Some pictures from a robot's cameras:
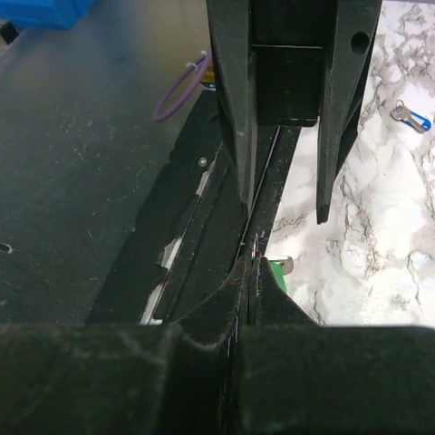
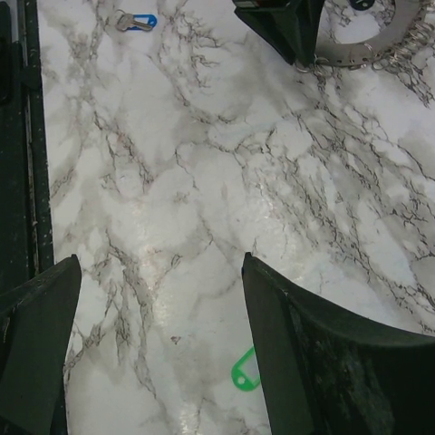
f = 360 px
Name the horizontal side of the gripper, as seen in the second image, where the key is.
Left.

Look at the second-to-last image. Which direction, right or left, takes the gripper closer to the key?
Right.

